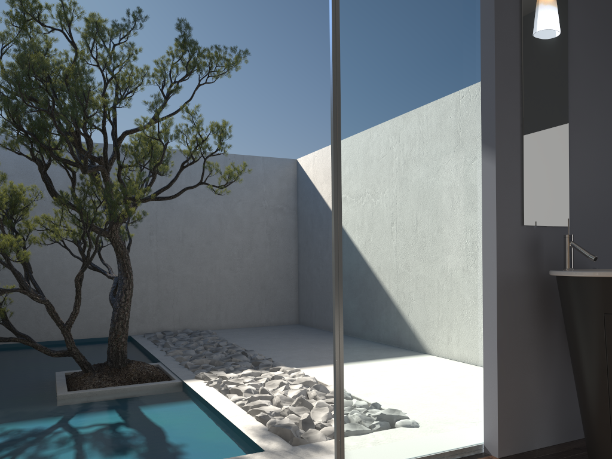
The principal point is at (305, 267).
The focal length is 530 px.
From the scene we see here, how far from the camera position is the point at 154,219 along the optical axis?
781 cm

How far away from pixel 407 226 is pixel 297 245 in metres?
6.24

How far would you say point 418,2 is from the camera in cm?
265

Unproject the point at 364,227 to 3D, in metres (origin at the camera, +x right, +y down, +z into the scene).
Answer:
(0.28, -0.19, 2.52)

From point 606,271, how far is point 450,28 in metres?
1.45

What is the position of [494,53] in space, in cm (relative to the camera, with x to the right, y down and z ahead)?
(97, -110, 272)

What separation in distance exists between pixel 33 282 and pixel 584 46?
4.55 m

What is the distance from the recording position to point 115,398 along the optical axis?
168 inches

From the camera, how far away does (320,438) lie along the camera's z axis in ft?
10.1

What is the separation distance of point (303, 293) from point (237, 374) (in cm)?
390

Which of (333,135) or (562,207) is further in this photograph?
(562,207)

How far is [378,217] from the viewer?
8.38 feet

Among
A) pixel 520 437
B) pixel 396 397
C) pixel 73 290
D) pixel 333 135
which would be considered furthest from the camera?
pixel 73 290

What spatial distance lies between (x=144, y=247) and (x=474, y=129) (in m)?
5.93

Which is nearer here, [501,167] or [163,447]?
[501,167]

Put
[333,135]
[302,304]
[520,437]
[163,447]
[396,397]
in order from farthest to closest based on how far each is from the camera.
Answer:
[302,304] → [163,447] → [520,437] → [396,397] → [333,135]

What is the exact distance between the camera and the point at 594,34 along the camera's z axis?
3063 millimetres

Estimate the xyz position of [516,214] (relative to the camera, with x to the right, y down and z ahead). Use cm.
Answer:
(111, -28, 279)

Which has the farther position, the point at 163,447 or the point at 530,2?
the point at 163,447

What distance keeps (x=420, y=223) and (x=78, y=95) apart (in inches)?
97.2

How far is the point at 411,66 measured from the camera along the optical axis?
2633 millimetres

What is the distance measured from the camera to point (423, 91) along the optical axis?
267 cm

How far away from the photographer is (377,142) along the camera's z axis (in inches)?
100
